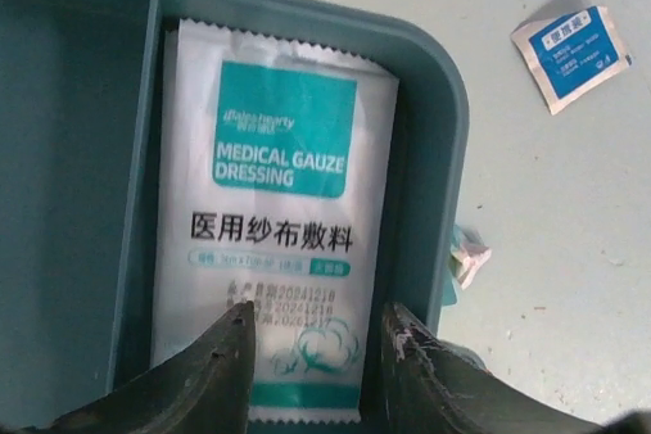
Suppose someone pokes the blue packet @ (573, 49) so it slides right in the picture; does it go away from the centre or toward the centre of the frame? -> away from the centre
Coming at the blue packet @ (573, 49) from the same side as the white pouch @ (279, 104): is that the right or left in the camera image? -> left
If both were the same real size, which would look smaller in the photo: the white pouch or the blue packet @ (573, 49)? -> the blue packet
